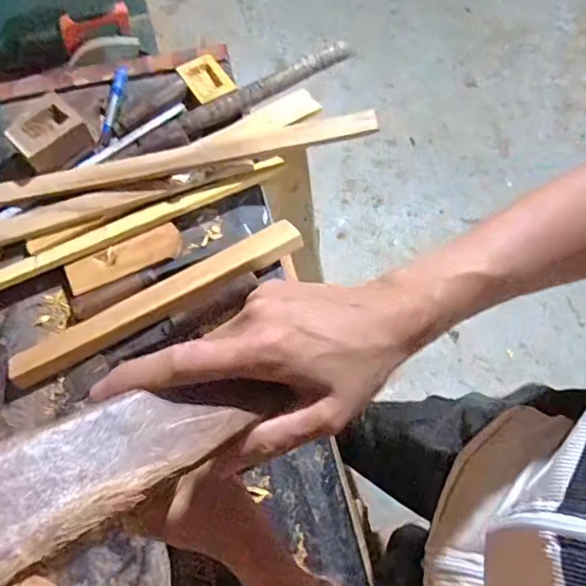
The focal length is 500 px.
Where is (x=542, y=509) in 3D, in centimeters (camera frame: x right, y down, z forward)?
(11.6, 10.1, 23.0)

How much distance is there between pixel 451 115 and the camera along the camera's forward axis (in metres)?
1.633

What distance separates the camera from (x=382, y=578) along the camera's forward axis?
1022 millimetres

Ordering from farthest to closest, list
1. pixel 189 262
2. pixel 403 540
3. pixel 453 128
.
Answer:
pixel 453 128 > pixel 403 540 > pixel 189 262

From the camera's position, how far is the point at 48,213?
0.709 metres

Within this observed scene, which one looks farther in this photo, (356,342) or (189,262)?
(189,262)

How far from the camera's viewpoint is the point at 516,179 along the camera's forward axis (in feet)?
4.961

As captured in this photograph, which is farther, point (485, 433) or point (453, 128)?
point (453, 128)

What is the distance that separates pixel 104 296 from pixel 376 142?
3.897 feet

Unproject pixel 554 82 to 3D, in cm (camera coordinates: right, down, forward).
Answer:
(90.3, -72.6, 168.5)

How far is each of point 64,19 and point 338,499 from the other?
4.164 feet

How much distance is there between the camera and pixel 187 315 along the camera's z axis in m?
0.640

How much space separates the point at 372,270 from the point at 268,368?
1.247 metres

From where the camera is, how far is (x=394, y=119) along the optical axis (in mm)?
1630

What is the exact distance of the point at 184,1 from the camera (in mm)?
1837

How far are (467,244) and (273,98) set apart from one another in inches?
22.23

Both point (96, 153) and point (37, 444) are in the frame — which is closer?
point (37, 444)

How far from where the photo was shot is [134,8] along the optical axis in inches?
64.82

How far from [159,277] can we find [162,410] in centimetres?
47.6

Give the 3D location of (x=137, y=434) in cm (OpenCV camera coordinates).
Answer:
(-6.7, 6.1, 21.5)

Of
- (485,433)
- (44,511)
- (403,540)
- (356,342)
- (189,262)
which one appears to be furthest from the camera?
(403,540)

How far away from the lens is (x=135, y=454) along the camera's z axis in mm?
210

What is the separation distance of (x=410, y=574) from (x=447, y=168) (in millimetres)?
1121
